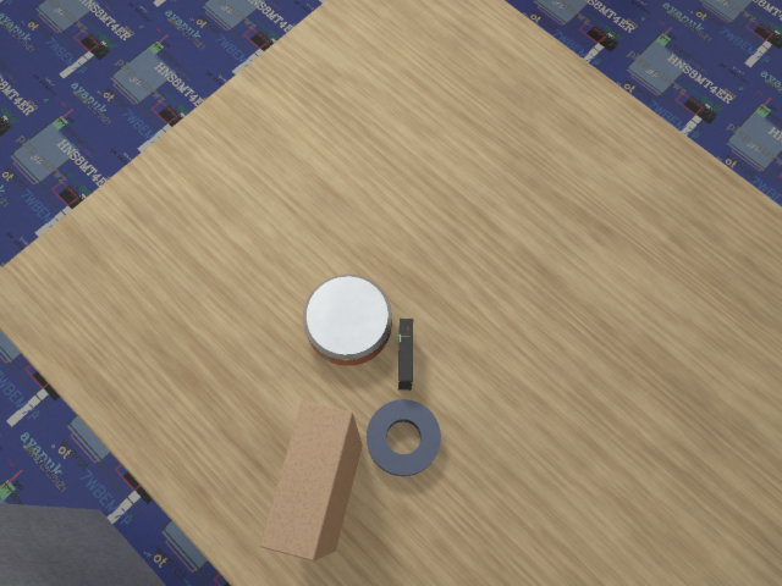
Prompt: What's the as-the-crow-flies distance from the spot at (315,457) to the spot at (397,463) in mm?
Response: around 190 mm

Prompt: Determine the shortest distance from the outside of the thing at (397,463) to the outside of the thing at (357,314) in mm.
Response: around 47 mm

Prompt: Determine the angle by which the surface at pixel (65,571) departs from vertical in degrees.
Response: around 0°

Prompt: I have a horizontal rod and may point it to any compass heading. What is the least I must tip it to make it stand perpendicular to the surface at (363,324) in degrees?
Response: around 90°

